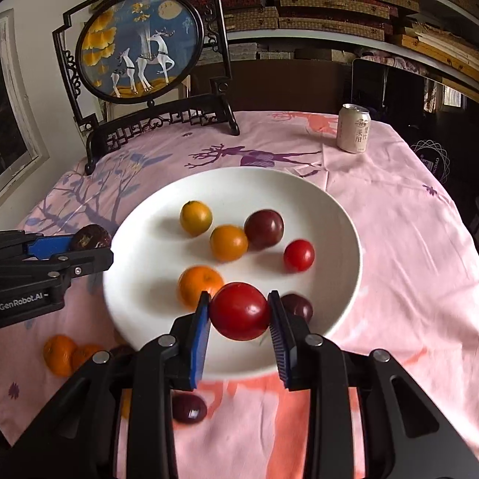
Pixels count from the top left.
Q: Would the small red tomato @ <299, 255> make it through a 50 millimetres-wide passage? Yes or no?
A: yes
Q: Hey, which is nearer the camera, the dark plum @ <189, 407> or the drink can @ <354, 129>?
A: the dark plum
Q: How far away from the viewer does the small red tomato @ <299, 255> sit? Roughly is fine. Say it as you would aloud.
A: one hundred ninety-four millimetres
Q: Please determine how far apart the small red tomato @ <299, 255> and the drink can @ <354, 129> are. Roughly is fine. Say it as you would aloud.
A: three hundred seven millimetres
